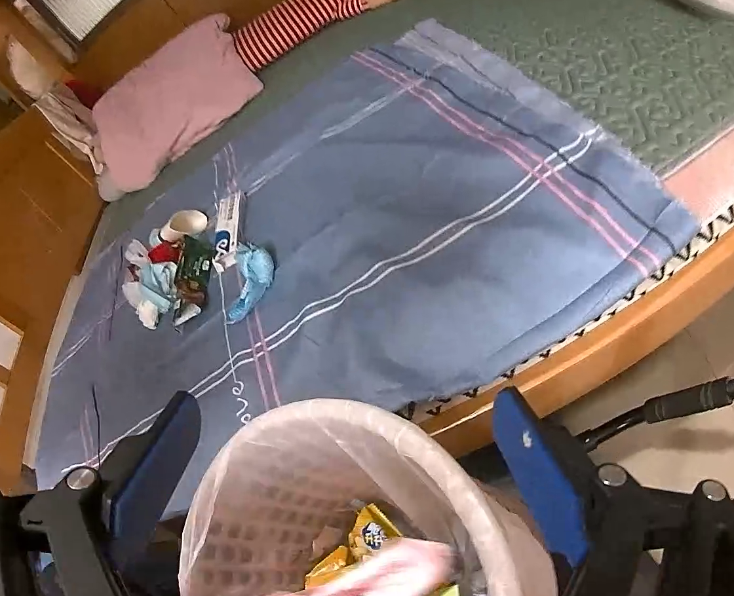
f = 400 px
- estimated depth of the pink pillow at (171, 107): 0.897 meters.
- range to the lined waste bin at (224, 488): 0.285 meters.
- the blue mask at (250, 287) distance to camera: 0.429 meters.
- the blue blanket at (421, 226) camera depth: 0.384 meters.
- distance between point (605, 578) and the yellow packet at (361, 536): 0.322 meters.
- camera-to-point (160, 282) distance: 0.522 meters.
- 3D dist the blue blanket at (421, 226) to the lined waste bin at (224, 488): 0.295 meters.
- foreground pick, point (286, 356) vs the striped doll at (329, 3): Point (286, 356).
